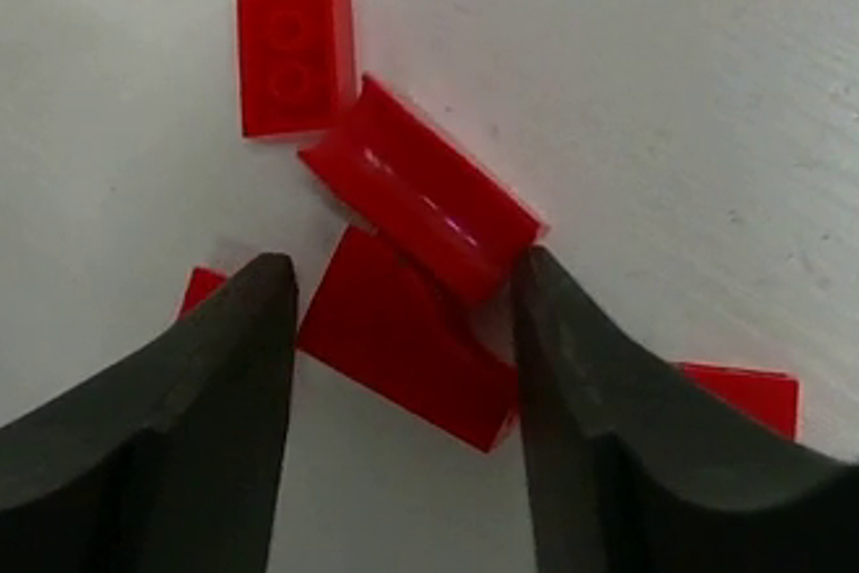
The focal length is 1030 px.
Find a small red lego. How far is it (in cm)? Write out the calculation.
Pixel: (298, 79)
Endpoints: (240, 58), (352, 53)
Apparent size = √((352 − 240)² + (58 − 53)²) = 112 px
True size ≈ 1.8 cm
Distance from the camera = focal length × true size / apparent size = 1030 × 1.8 / 112 = 16.6 cm
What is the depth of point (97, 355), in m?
0.169
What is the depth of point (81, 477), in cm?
7.1
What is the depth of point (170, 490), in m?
0.081
